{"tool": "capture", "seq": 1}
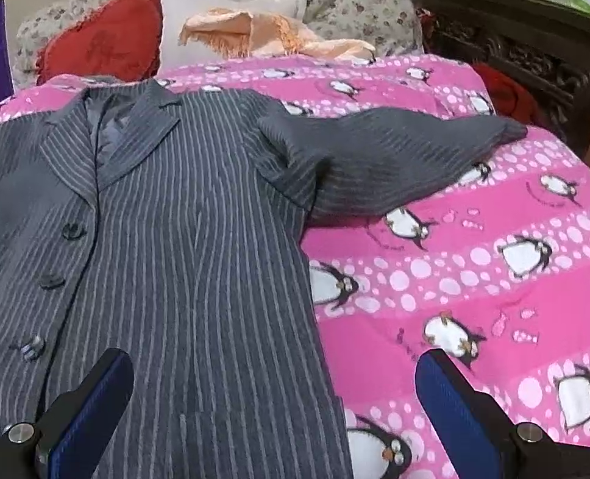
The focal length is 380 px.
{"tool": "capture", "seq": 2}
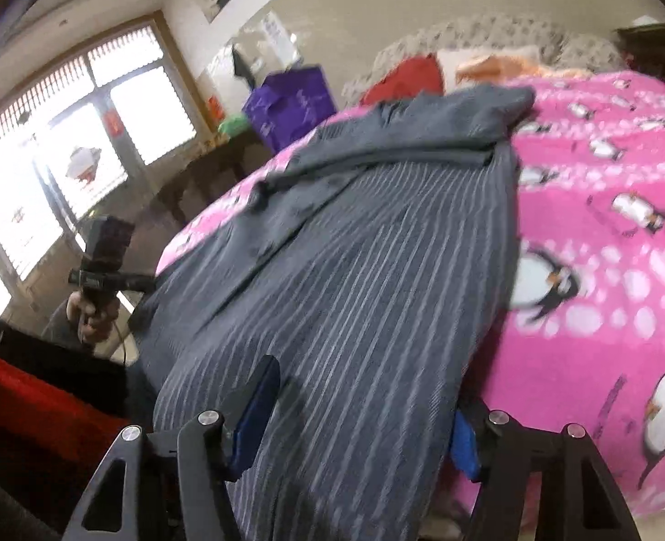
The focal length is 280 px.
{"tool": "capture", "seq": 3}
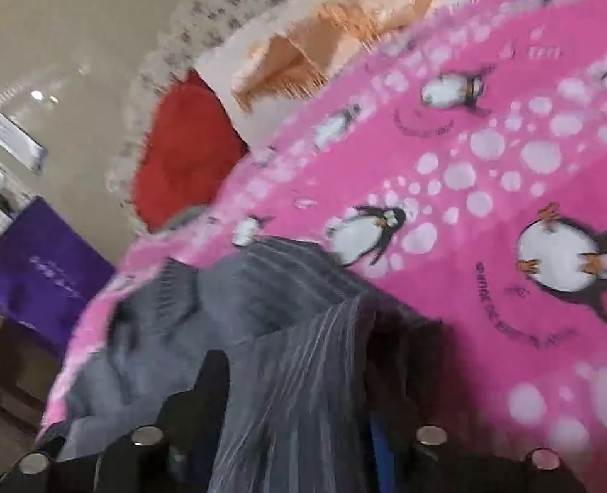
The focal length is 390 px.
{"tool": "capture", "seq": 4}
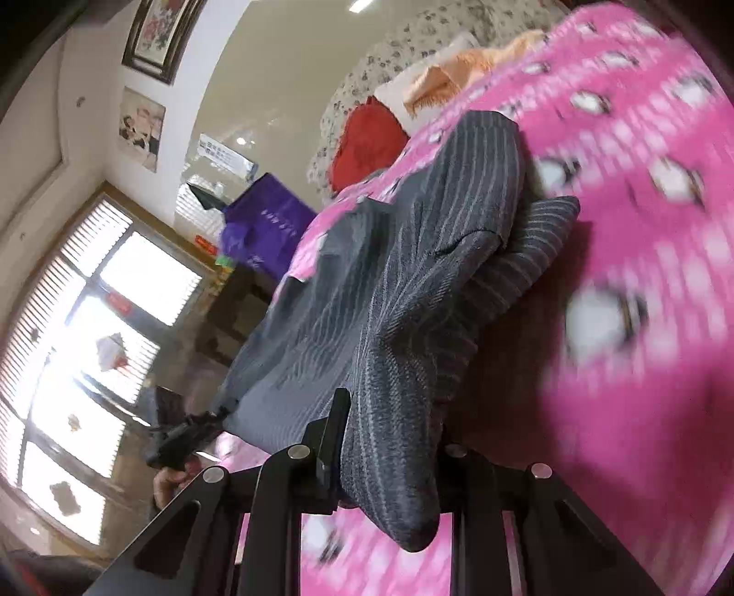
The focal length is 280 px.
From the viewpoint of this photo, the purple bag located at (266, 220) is 83.0 centimetres away.
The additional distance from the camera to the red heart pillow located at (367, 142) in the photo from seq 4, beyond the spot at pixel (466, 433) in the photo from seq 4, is 67.9 centimetres.
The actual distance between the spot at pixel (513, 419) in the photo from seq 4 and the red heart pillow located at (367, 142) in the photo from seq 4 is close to 97.0 centimetres.
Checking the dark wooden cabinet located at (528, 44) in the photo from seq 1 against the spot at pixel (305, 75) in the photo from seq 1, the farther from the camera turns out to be the dark wooden cabinet located at (528, 44) in the photo from seq 1.
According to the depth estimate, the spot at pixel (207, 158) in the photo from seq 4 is 148.5 centimetres from the camera.
